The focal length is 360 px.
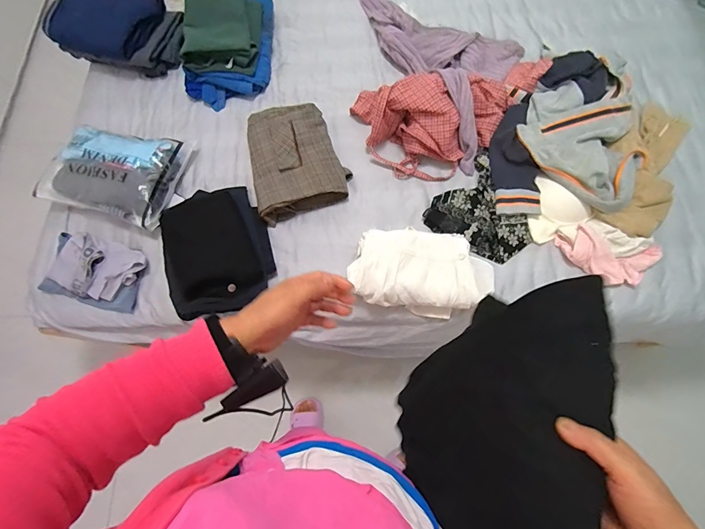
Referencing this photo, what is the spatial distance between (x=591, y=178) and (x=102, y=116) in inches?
49.81

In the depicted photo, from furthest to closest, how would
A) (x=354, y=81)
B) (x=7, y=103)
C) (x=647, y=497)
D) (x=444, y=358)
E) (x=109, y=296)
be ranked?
(x=7, y=103) → (x=354, y=81) → (x=109, y=296) → (x=444, y=358) → (x=647, y=497)

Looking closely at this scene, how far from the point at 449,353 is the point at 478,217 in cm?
44.1

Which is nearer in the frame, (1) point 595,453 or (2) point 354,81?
(1) point 595,453

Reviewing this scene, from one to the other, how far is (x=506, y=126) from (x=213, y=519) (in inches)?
37.08

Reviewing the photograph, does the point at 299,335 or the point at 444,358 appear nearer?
the point at 444,358

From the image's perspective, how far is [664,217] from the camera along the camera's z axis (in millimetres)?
840

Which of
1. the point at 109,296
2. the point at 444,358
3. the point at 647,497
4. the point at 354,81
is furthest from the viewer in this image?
the point at 354,81

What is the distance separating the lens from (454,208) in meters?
0.829

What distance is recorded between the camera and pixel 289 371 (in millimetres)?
1949

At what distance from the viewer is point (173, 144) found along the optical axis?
887mm

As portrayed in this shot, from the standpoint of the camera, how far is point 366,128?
3.131ft

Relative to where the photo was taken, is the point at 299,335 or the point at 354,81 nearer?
the point at 299,335

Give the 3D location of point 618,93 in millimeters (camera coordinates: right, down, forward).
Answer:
(636, -410, 876)

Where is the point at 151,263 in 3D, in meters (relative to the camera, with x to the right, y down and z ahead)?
(-0.475, -0.002, 0.837)

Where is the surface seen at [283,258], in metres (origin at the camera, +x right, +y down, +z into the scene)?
(-0.160, -0.015, 0.833)

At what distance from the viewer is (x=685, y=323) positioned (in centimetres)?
79.9

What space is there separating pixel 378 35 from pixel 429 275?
737 mm

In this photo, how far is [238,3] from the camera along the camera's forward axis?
0.978 metres

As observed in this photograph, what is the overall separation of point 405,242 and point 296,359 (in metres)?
1.395

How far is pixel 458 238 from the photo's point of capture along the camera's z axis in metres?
0.789

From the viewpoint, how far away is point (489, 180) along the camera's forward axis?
0.874 metres

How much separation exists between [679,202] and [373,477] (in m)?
0.982
